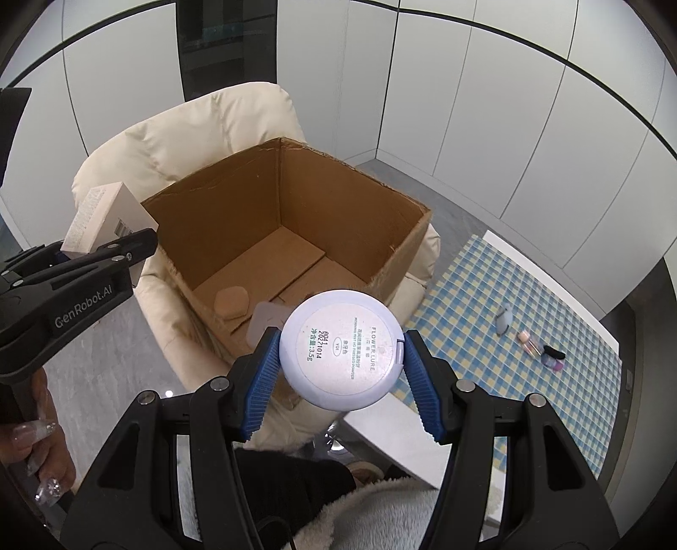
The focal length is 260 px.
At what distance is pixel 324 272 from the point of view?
1.661 feet

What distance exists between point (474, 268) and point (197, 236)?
0.537 meters

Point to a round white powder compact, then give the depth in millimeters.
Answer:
[341, 348], 104 millimeters

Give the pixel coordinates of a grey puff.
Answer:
(265, 321)

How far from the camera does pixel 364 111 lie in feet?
4.228

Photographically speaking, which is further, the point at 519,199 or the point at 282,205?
the point at 519,199

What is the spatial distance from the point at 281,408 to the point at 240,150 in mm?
503

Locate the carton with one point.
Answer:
(101,214)

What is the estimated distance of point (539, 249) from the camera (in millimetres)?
1121

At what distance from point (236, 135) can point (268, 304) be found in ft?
1.190

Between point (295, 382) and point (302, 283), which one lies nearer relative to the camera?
point (295, 382)

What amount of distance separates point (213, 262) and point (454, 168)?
1.325 metres

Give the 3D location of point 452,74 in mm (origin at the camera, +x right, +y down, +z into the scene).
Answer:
(560, -965, 951)

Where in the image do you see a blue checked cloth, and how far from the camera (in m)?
[508, 297], 0.456 m

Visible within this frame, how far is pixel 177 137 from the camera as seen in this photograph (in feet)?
1.263

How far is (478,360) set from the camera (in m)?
0.372

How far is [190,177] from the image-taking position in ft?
1.057

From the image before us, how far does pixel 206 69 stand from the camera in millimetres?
594

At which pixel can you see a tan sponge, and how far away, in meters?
(230, 301), 0.424 meters

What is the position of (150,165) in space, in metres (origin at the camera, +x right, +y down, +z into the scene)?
(-0.350, -0.190, 0.363)

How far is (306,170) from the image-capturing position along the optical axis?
42.5cm

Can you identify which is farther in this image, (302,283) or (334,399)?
(302,283)
